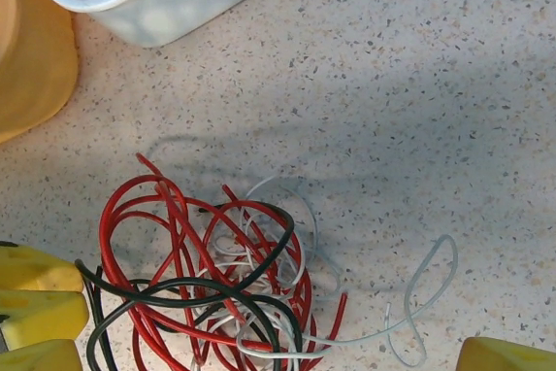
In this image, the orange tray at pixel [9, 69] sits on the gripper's left.
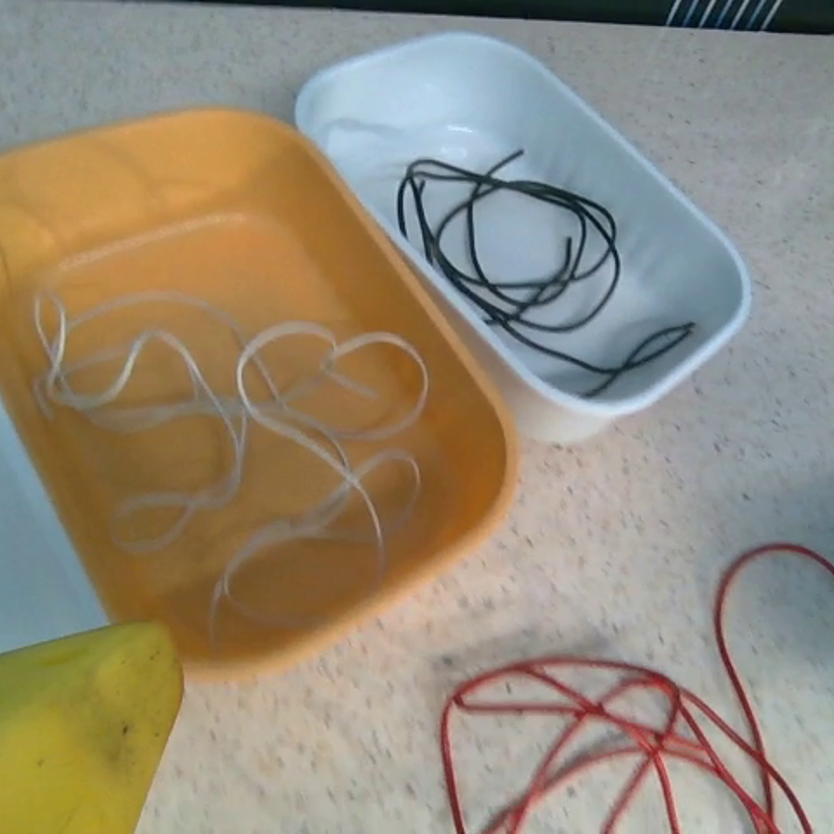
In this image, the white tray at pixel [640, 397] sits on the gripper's right.
